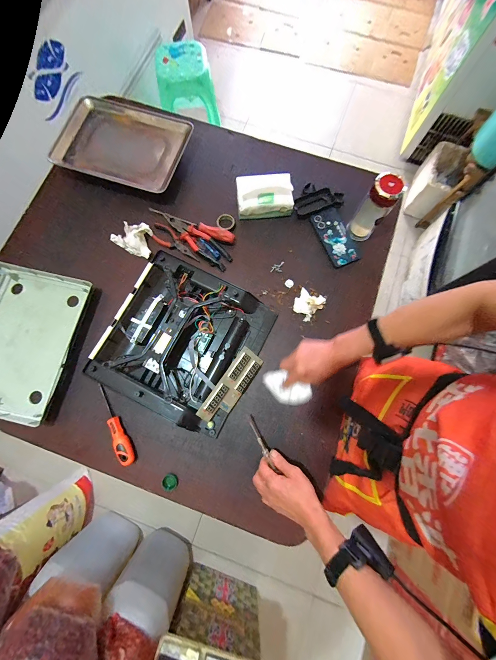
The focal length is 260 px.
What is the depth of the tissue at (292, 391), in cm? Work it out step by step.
Opposite edges: (263, 374), (308, 401)
True span across the view ≈ 12.1 cm
Span in the image = sqrt((308 - 263)^2 + (401 - 374)^2) = 52 px
Distance = focal length * true span / span in the image = 260 * 12.1 / 52 = 60.5 cm
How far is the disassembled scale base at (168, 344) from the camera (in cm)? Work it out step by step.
Opposite edges: (119, 306), (255, 377)
True span across the view ≈ 34.8 cm
Span in the image = sqrt((255 - 119)^2 + (377 - 306)^2) = 153 px
Distance = focal length * true span / span in the image = 260 * 34.8 / 153 = 59.1 cm
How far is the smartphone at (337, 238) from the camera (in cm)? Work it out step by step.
Opposite edges: (321, 211), (349, 264)
True span across the view ≈ 15.8 cm
Span in the image = sqrt((349 - 321)^2 + (264 - 211)^2) = 60 px
Distance = focal length * true span / span in the image = 260 * 15.8 / 60 = 68.5 cm
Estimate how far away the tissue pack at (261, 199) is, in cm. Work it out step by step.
Opposite edges: (236, 196), (293, 196)
True span across the view ≈ 14.7 cm
Span in the image = 293 - 236 = 57 px
Distance = focal length * true span / span in the image = 260 * 14.7 / 57 = 67.1 cm
